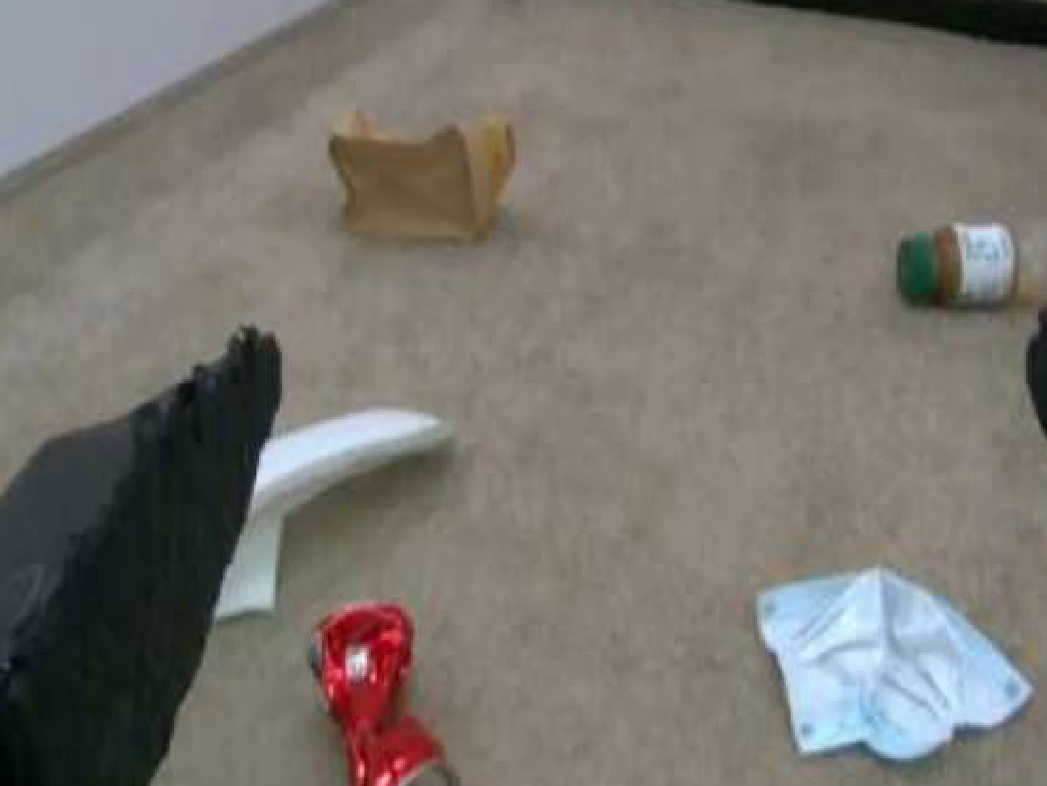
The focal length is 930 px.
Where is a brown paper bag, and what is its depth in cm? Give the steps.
Position in the image: (428, 190)
Edge pixels: (338, 173), (506, 180)
Span in pixels = √((506 - 338)² + (180 - 173)²) = 168 px
Actual span ≈ 15.5 cm
Distance from the camera = focal length · actual span / span in pixels = 930 · 15.5 / 168 = 85.8 cm
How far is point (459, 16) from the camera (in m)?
1.384
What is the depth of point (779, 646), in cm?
51.4
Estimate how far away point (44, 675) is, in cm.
7.4
